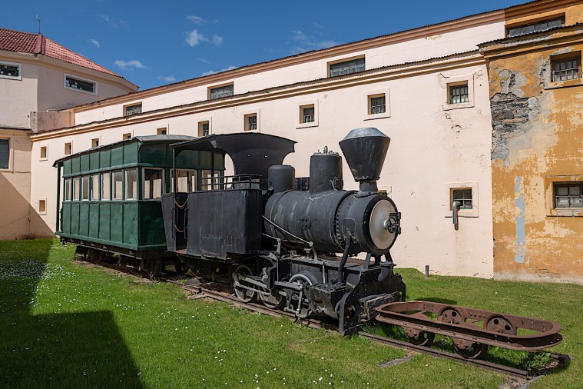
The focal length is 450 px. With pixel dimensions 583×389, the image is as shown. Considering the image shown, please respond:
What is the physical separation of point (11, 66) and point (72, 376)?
24345mm

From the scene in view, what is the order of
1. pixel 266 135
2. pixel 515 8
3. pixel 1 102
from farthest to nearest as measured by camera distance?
1. pixel 1 102
2. pixel 515 8
3. pixel 266 135

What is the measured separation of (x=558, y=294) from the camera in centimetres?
1000

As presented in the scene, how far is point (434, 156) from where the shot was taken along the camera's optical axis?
13.4m

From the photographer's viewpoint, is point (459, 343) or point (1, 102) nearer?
point (459, 343)

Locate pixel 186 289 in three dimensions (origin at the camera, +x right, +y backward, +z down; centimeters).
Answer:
(-247, -1058, 223)

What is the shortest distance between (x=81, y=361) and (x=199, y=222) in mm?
4396

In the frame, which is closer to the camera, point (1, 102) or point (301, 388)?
point (301, 388)

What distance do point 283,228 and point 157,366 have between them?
3.49 metres

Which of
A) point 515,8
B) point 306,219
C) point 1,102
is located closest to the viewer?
point 306,219

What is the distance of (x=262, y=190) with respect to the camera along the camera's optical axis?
9.02 metres

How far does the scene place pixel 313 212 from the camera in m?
7.83

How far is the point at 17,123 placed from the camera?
2458 cm

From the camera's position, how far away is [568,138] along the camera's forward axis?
1125cm

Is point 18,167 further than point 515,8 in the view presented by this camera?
Yes

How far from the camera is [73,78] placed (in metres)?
26.1

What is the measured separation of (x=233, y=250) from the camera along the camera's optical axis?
870 centimetres

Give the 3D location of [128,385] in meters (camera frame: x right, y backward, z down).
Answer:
(-1.81, -5.02, 2.12)

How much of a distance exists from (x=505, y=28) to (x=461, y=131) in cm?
375

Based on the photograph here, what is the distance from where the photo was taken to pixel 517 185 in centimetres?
1184

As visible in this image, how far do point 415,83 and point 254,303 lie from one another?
28.3 feet

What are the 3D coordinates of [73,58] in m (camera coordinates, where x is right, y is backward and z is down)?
(-13.29, -27.34, -8.31)

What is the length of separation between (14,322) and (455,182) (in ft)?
36.5
